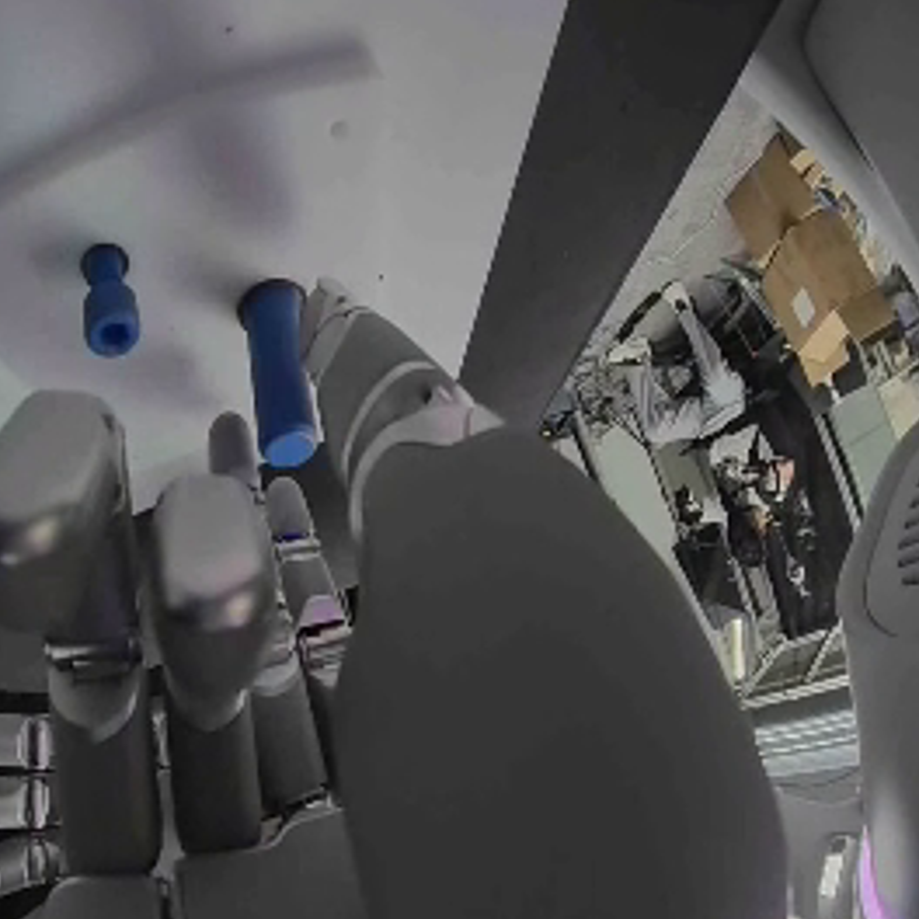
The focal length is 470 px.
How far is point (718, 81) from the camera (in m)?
0.116
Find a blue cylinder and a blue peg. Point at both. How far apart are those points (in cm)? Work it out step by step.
Blue cylinder: pixel (283, 370), depth: about 11.9 cm
Blue peg: pixel (109, 301), depth: about 8.6 cm
Difference across the image: about 3.3 cm
Depth difference = 11.9 - 8.6 = 3.3 cm
Straight-line distance = sqrt(difference across the image^2 + depth difference^2) = sqrt(3.3^2 + 3.3^2) = 4.7 cm
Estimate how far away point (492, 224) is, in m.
0.146
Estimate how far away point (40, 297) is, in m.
0.092
